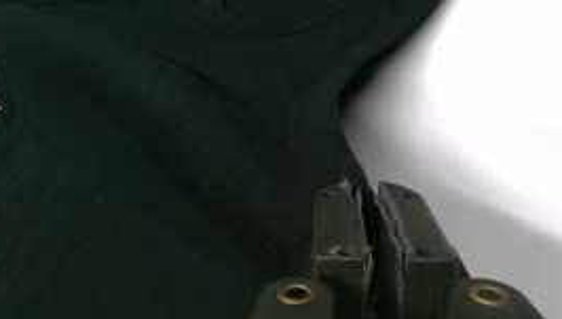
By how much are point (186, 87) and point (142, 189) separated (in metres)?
0.059

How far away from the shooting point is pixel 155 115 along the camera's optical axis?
25.5 cm

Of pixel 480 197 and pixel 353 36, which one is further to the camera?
pixel 353 36

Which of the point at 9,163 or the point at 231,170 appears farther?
the point at 9,163

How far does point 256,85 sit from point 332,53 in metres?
0.043

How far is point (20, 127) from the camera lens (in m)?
0.343

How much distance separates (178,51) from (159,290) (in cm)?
15.2

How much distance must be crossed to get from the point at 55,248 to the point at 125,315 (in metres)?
0.073

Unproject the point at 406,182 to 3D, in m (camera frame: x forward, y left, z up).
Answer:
(0.181, -0.051, -0.009)

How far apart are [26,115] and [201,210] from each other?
0.198 meters

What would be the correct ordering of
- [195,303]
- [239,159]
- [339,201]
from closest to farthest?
[339,201] → [195,303] → [239,159]

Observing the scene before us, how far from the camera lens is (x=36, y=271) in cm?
25.0

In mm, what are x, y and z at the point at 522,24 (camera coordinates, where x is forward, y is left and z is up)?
(197, -106, 60)

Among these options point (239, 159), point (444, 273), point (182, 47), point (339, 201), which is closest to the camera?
point (444, 273)

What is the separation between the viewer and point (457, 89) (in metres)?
0.194

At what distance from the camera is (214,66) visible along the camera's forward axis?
268mm

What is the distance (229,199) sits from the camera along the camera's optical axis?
206mm

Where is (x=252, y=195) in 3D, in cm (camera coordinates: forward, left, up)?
(19.9, 1.2, -1.6)

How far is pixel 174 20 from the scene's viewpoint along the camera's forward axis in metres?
0.317

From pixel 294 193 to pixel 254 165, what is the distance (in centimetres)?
2.6

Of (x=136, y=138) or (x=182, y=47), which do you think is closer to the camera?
(x=136, y=138)

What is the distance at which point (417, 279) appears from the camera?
7.4cm

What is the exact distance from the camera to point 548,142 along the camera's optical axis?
163 millimetres
